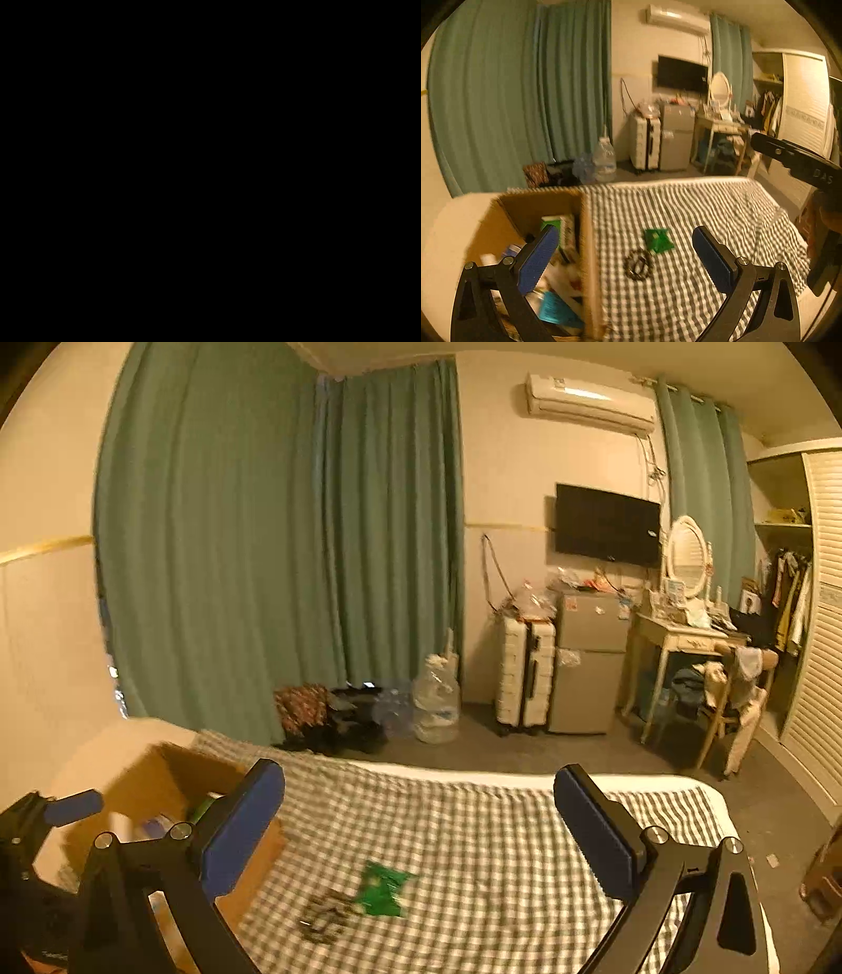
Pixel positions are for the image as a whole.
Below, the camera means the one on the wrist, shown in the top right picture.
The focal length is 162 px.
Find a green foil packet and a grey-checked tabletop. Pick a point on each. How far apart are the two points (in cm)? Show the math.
Green foil packet: at (658, 240), depth: about 36.1 cm
Grey-checked tabletop: at (710, 210), depth: about 45.7 cm
Offset in the image plane: about 19.9 cm
Depth offset = 45.7 - 36.1 = 9.6 cm
Total distance = sqrt(offset in the image plane^2 + depth offset^2) = sqrt(19.9^2 + 9.6^2) = 22.1 cm
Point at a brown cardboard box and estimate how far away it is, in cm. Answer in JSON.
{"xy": [584, 210], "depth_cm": 27.4}
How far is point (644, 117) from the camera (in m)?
1.598
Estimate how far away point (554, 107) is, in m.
1.759
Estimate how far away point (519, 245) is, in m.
0.333
